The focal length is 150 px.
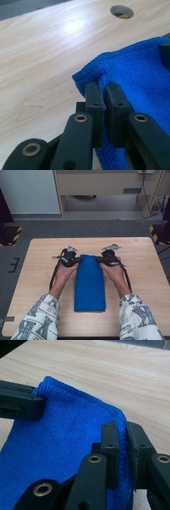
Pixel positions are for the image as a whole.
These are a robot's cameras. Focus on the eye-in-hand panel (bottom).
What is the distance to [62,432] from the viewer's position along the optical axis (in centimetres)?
12.5

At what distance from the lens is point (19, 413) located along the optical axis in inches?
4.45

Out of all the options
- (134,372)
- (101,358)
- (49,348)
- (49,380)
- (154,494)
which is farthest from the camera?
(49,348)

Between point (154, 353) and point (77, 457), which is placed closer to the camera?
point (77, 457)

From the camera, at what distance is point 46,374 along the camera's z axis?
323 mm

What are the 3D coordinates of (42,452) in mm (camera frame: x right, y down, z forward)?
(-32, 22, 125)

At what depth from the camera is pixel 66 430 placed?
0.124 m

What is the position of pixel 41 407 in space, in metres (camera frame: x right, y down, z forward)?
(-0.032, -0.013, 0.123)

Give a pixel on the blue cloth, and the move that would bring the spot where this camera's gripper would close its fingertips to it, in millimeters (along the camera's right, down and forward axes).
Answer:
[56,443], offset (-47, 8, 15)

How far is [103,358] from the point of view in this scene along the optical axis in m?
0.304

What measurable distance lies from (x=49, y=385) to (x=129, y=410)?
0.128 m

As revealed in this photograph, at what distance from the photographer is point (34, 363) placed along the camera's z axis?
0.367m

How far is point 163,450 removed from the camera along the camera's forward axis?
0.537 feet

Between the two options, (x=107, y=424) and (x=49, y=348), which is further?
(x=49, y=348)

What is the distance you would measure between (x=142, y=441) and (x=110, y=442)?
0.054 feet

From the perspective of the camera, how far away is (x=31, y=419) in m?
0.123

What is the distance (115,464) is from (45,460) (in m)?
0.067
